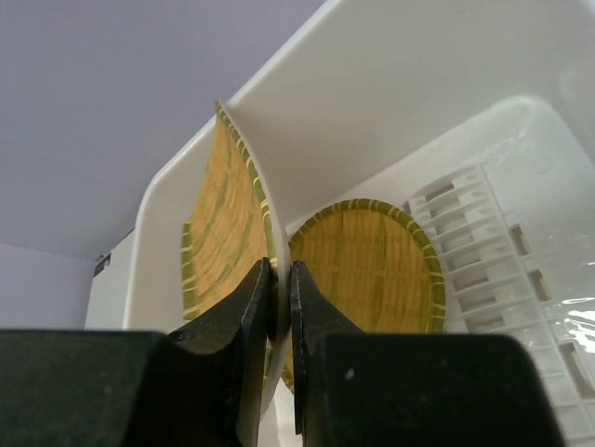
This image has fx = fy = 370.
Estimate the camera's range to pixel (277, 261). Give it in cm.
roughly 13.9 cm

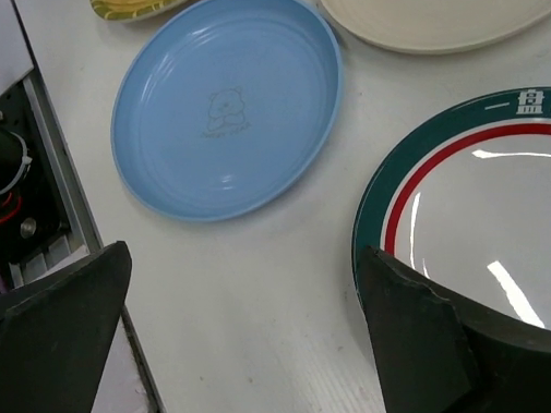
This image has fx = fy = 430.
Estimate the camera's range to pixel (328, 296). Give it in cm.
roughly 28.4 cm

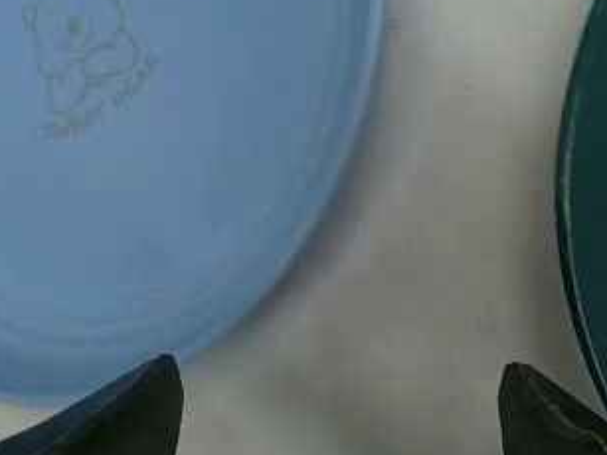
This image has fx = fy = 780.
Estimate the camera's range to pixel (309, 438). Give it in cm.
roughly 19.5 cm

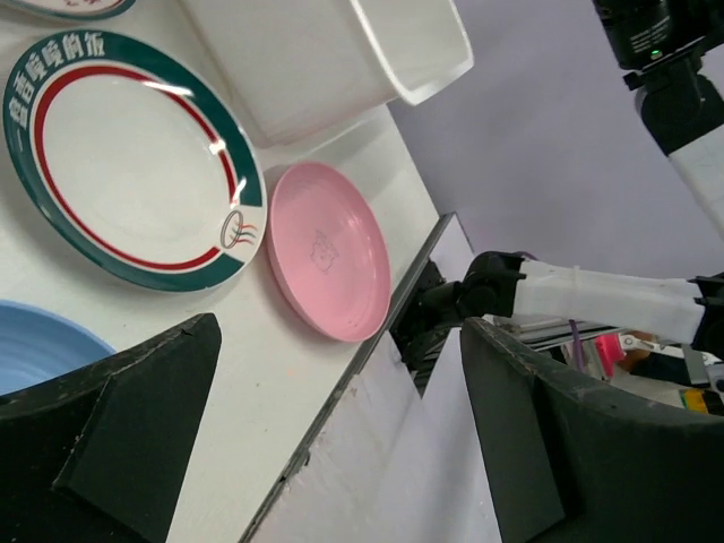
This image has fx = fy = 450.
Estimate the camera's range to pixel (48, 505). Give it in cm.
roughly 7.1 cm

